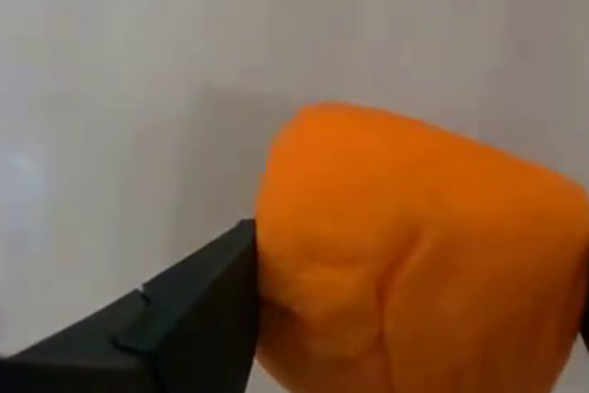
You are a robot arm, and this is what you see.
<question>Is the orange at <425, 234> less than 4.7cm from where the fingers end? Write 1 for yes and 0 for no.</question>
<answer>1</answer>
